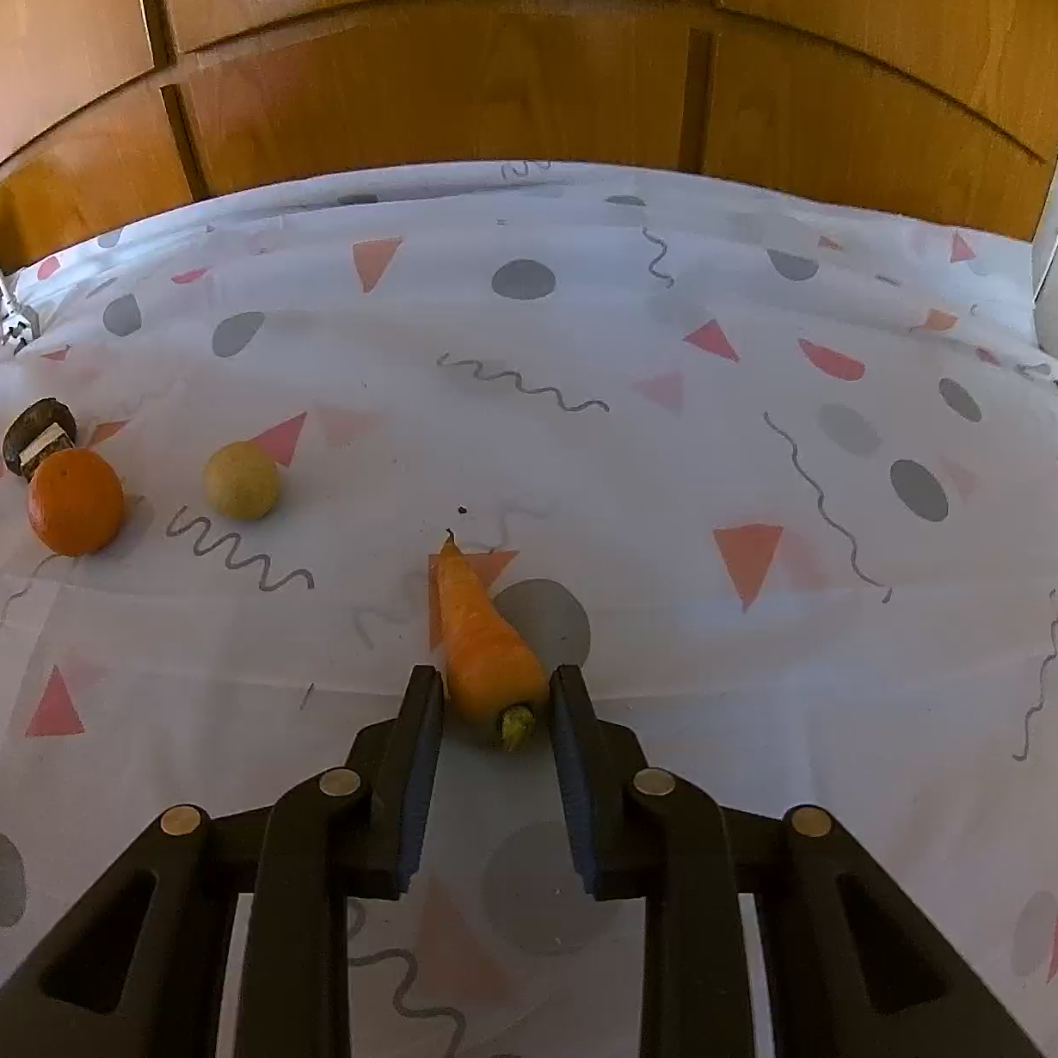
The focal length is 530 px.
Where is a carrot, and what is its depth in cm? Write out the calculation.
Pixel: (484, 638)
Edges: (443, 668), (509, 622)
Size in the image = √((509 − 443)² + (668 − 622)²) = 80 px
Physical size ≈ 1.8 cm
Depth = focal length × physical size / size in the image = 530 × 1.8 / 80 = 11.9 cm
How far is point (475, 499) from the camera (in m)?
0.159
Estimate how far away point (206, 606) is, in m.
0.140
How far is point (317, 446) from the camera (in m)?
0.176
